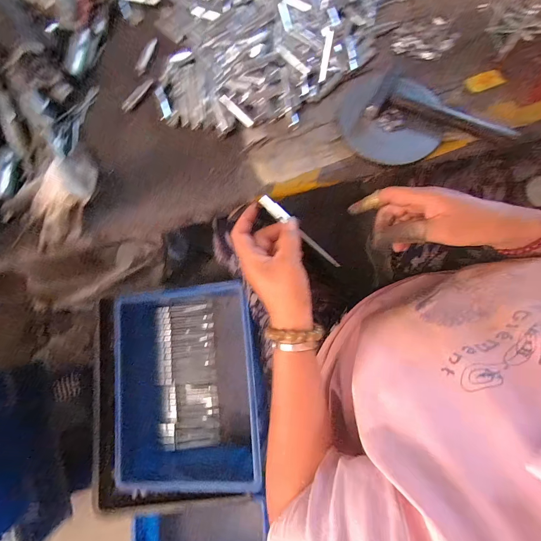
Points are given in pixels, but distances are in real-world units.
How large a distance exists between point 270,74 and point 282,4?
115 mm

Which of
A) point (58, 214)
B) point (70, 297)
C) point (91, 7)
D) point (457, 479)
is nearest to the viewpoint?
point (457, 479)

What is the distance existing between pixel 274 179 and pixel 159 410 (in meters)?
0.52

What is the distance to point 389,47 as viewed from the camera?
38.2 centimetres

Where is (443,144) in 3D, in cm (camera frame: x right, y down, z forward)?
(21.7, -15.8, 34.1)

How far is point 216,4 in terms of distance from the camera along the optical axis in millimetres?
375

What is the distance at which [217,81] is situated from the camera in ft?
1.13

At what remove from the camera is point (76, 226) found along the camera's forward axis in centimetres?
31.4

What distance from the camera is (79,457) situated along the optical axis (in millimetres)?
695

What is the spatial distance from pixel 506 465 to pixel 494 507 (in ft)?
0.08

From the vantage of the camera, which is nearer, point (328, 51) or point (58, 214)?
point (58, 214)

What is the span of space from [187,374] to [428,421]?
50.1cm

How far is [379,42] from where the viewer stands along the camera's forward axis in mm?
381

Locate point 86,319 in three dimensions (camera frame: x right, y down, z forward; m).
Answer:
(-0.527, 0.141, 0.778)

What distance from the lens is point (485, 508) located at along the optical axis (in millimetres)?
134

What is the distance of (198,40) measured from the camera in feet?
1.19

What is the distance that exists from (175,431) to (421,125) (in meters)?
0.68

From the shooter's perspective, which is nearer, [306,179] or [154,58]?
[306,179]

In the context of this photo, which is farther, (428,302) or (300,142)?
(300,142)

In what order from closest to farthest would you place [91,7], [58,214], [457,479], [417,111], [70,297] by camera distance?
[457,479], [58,214], [417,111], [91,7], [70,297]

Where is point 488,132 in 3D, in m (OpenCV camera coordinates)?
(0.269, -0.171, 0.336)

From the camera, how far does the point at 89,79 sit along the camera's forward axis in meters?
0.37

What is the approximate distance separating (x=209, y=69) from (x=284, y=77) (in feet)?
0.32
